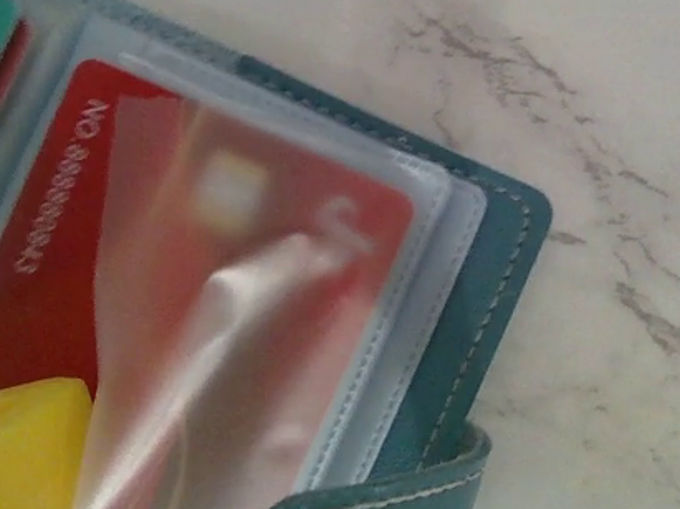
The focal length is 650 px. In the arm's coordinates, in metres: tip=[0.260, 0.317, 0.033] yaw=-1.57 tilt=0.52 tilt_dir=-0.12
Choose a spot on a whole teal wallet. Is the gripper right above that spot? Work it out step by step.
Whole teal wallet: pixel (411, 508)
Going straight down, the gripper lands at: (412, 394)
Error right in the picture ≈ -0.001 m
Error up in the picture ≈ -0.010 m
Picture right, in the arm's axes = (cos(yaw), sin(yaw)) = (cos(-1.57), sin(-1.57)) = (0.001, -1.000)
Picture up, in the arm's axes = (-sin(yaw), cos(yaw)) = (1.000, 0.001)
Move = error right × picture right + error up × picture up = -0.001 × (0.001, -1.000) + (-0.010) × (1.000, 0.001) = (-0.010, 0.001) m
New position = tip + move = (0.260, 0.317) + (-0.010, 0.001) = (0.250, 0.318) m
Distance to move = √((-0.010)² + 0.001²) = 0.010 m
Lined up (within 0.02 m)? 0.010 < 0.02, so yes
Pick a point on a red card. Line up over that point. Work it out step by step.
Red card: pixel (209, 189)
Going straight down, the gripper lands at: (412, 394)
Error right in the picture ≈ -0.031 m
Error up in the picture ≈ 0.032 m
Picture right, in the arm's axes = (cos(yaw), sin(yaw)) = (cos(-1.57), sin(-1.57)) = (0.001, -1.000)
Picture up, in the arm's axes = (-sin(yaw), cos(yaw)) = (1.000, 0.001)
Move = error right × picture right + error up × picture up = -0.031 × (0.001, -1.000) + 0.032 × (1.000, 0.001) = (0.032, 0.031) m
New position = tip + move = (0.260, 0.317) + (0.032, 0.031) = (0.292, 0.348) m
Distance to move = √(0.032² + 0.031²) = 0.045 m
Lined up already (within 0.02 m)? 0.045 ≥ 0.02, so no
